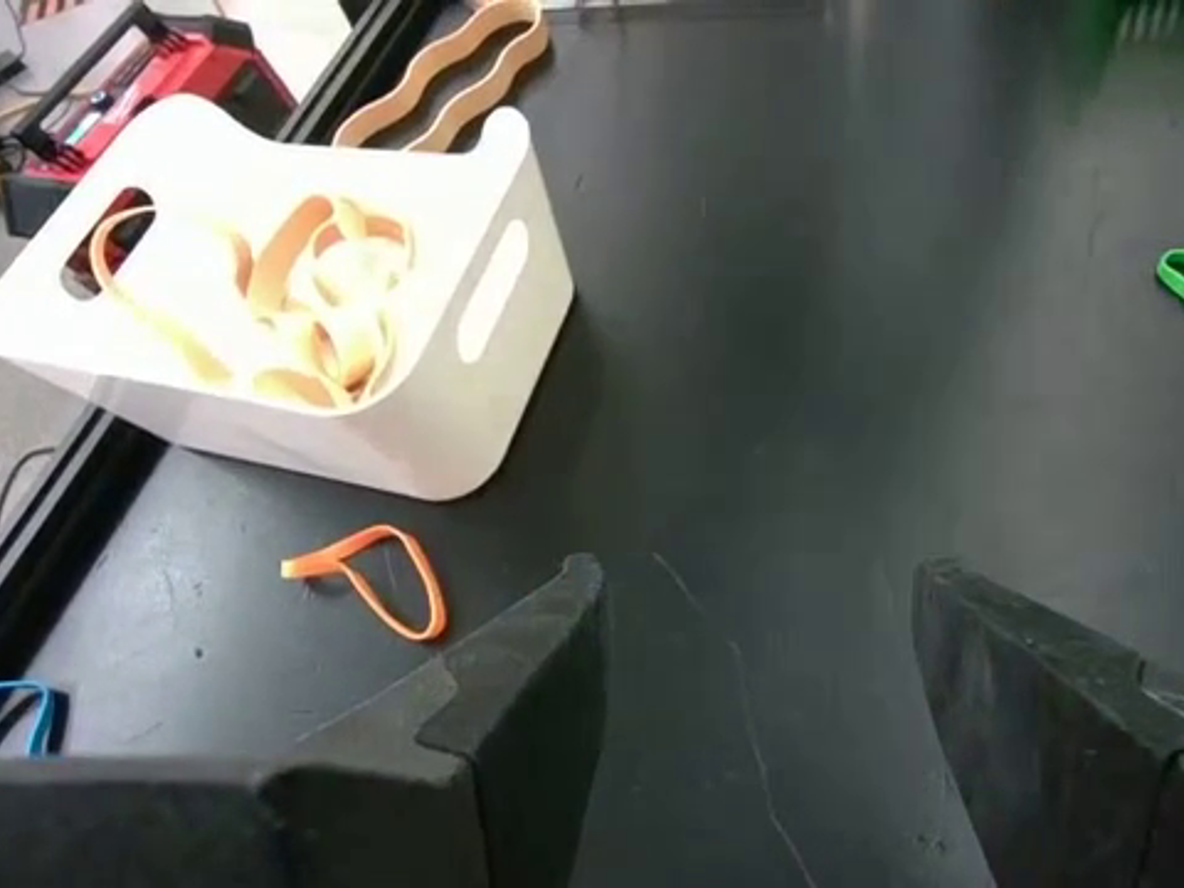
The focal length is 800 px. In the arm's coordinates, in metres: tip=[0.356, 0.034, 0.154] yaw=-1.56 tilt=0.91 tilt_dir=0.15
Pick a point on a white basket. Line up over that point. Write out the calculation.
White basket: pixel (420, 442)
Spot straight below the gripper: (817, 782)
Offset right in the image: about -0.124 m
Offset up in the image: about 0.103 m
Image right, in the arm's axes = (cos(yaw), sin(yaw)) = (cos(-1.56), sin(-1.56)) = (0.011, -1.000)
Image up, in the arm's axes = (-sin(yaw), cos(yaw)) = (1.000, 0.011)
Move = offset right * image right + offset up * image up = -0.124 * (0.011, -1.000) + 0.103 * (1.000, 0.011) = (0.102, 0.125) m
Goal = tip + move = (0.356, 0.034) + (0.102, 0.125) = (0.458, 0.159) m
Length of the move = sqrt(0.102^2 + 0.125^2) = 0.161 m
Lined up to begin with (within 0.02 m)? 0.161 >= 0.02, so no
